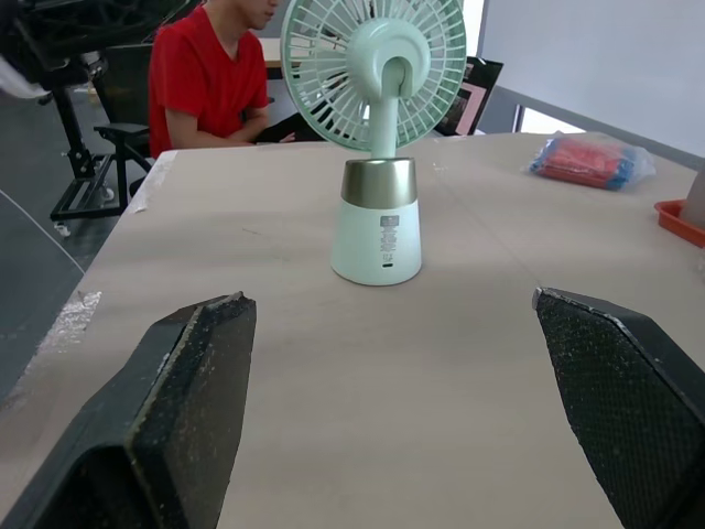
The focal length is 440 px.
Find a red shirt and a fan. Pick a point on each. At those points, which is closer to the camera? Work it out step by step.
Red shirt: at (216, 83), depth ≈ 109.6 cm
Fan: at (377, 132), depth ≈ 32.3 cm
Comparison: 32.3 < 109.6
Answer: fan
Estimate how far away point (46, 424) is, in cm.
24.2
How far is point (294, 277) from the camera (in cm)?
36.8
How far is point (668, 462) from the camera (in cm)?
6.1
